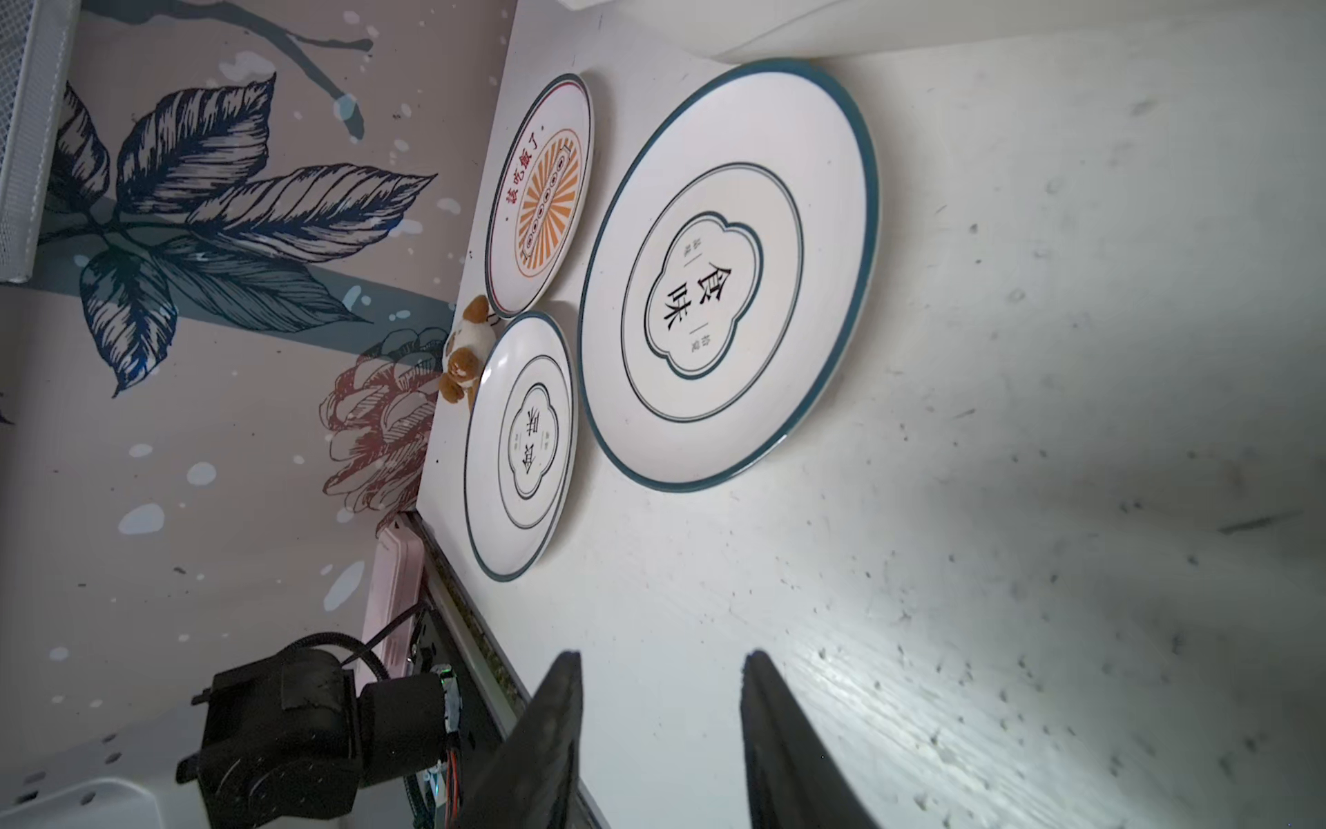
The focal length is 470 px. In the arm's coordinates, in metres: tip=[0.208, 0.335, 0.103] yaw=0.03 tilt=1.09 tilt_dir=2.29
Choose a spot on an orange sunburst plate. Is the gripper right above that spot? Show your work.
Orange sunburst plate: pixel (540, 195)
Going straight down, the gripper lands at: (870, 629)
Gap right in the image ≈ -0.233 m
Gap up in the image ≈ 0.293 m
Image right, in the arm's axes = (cos(yaw), sin(yaw)) = (cos(0.03), sin(0.03)) = (1.000, 0.030)
Image up, in the arm's axes = (-sin(yaw), cos(yaw)) = (-0.030, 1.000)
Move = gap right * image right + gap up * image up = -0.233 * (1.000, 0.030) + 0.293 * (-0.030, 1.000) = (-0.242, 0.286) m
Goal = tip + move = (0.208, 0.335) + (-0.242, 0.286) = (-0.034, 0.621) m
Distance to move = sqrt((-0.242)^2 + 0.286^2) = 0.375 m
Lined up (within 0.02 m)? 0.375 >= 0.02, so no
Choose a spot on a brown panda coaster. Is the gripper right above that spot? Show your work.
Brown panda coaster: pixel (467, 343)
Going straight down, the gripper lands at: (870, 629)
Gap right in the image ≈ -0.305 m
Gap up in the image ≈ 0.184 m
Image right, in the arm's axes = (cos(yaw), sin(yaw)) = (cos(0.03), sin(0.03)) = (1.000, 0.030)
Image up, in the arm's axes = (-sin(yaw), cos(yaw)) = (-0.030, 1.000)
Move = gap right * image right + gap up * image up = -0.305 * (1.000, 0.030) + 0.184 * (-0.030, 1.000) = (-0.311, 0.175) m
Goal = tip + move = (0.208, 0.335) + (-0.311, 0.175) = (-0.103, 0.510) m
Distance to move = sqrt((-0.311)^2 + 0.175^2) = 0.357 m
Lined up (within 0.02 m)? 0.357 >= 0.02, so no
